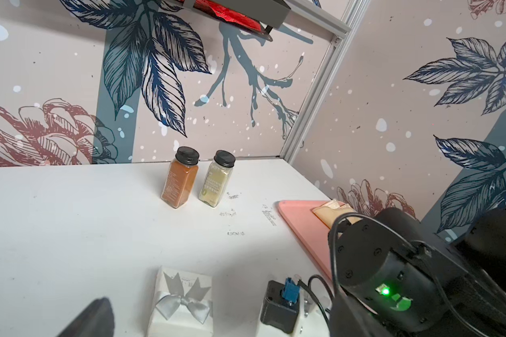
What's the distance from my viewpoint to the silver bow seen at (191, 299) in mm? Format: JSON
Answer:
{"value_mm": 330}
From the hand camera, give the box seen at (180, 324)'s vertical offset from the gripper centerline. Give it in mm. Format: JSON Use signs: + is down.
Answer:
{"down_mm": 208}
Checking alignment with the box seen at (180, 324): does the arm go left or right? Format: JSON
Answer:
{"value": "left"}
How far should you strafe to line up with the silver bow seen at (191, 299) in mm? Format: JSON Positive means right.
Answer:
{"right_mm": -35}
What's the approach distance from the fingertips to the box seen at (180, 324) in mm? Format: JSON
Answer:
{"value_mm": 130}
